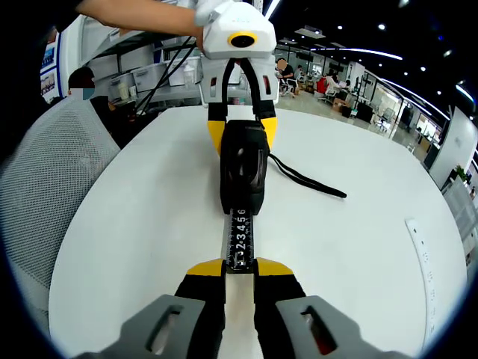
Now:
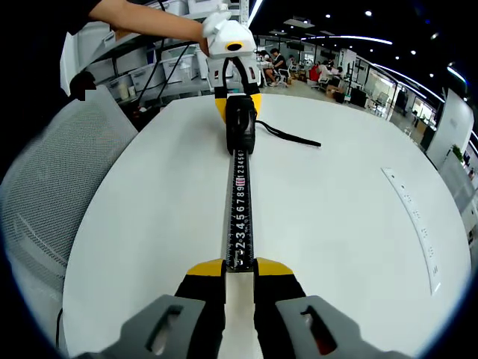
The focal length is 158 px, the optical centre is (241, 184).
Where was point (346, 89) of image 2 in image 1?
[353, 103]
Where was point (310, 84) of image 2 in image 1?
[317, 96]
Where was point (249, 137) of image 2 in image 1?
[255, 195]
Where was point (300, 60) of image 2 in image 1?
[308, 71]
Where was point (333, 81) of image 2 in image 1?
[340, 95]
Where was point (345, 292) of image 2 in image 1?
out of view
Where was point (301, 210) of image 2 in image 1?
hidden
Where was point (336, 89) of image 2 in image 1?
[343, 103]
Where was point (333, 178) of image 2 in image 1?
[357, 248]
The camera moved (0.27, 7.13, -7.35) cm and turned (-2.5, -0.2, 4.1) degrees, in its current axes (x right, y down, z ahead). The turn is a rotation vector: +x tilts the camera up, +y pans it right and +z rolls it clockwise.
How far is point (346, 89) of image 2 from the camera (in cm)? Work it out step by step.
Match in image 1: (353, 103)
Lens distortion: too large to triangulate
Depth by eye ≈ 318.3 cm
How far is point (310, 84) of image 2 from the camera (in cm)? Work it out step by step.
Match in image 1: (317, 96)
Lens distortion: too large to triangulate
Depth by eye ≈ 396.7 cm
